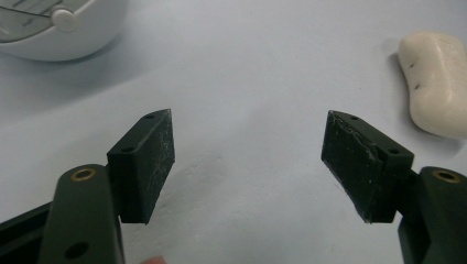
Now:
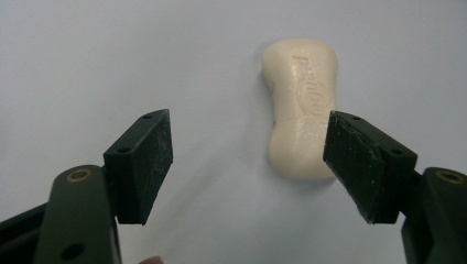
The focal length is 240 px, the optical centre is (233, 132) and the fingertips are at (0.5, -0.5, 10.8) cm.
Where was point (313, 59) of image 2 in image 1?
[455, 45]
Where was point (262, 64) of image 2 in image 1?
[402, 45]
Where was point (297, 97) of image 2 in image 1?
[446, 66]
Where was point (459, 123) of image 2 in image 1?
out of view
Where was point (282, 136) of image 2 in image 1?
[433, 93]
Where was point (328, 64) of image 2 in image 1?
[463, 50]
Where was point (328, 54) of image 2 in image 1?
[462, 44]
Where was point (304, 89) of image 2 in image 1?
[451, 62]
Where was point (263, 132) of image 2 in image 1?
[397, 96]
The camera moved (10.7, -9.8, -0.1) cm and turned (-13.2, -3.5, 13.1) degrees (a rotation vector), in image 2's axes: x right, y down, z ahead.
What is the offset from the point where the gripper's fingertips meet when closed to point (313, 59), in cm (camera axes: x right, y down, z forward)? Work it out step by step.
Match in image 1: (455, 45)
Lens distortion: small
Without the rotation = (455, 45) rotated by (13.2, 3.5, -13.1) degrees = (484, -98)
Shift in x = 484 - 313 = 171 px
Pixels from centre = 484 - 233 = 251 px
Depth = (focal length * move right - pixels from centre * move ahead) / shift = (240 * 10.7 - 251 * (-0.1)) / 171 = (2568 - (-25.1)) / 171 = 2593.1 / 171 = 15.2 cm
Right of the camera = (x - centre x) * depth / focal length = (313 - 233) * 15.2 / 240 = 5.1 cm
Down from the camera = (y - centre y) * depth / focal length = (59 - 132) * 15.2 / 240 = -4.6 cm
Offset = (right, down, depth) - fingertips = (5.1, -4.6, 15.2) - (0.5, -0.5, 10.8) = (4.6, -4.1, 4.4) cm
Between the fingers? no
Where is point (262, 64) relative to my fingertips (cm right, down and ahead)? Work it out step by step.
Match in image 1: (402, 45)
Lens distortion: small
Without the rotation = (402, 45) rotated by (13.2, 3.5, -13.1) degrees = (416, -79)
Shift in x = 416 - 262 = 154 px
Pixels from centre = 416 - 233 = 183 px
Depth = (focal length * move right - pixels from centre * move ahead) / shift = (240 * 10.7 - 183 * (-0.1)) / 154 = (2568 - (-18.3)) / 154 = 2586.3 / 154 = 16.8 cm
Right of the camera = (x - centre x) * depth / focal length = (262 - 233) * 16.8 / 240 = 2.0 cm
Down from the camera = (y - centre y) * depth / focal length = (64 - 132) * 16.8 / 240 = -4.8 cm
Offset = (right, down, depth) - fingertips = (2.0, -4.8, 16.8) - (0.5, -0.5, 10.8) = (1.5, -4.3, 6.0) cm
Between the fingers? no
